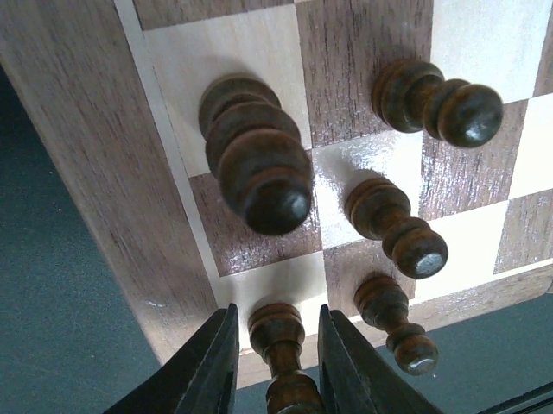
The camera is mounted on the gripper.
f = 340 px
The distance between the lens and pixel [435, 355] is 3.5in.
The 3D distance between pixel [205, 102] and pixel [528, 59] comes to 3.1in.
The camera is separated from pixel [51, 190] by 3.8in.
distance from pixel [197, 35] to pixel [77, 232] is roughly 2.9in
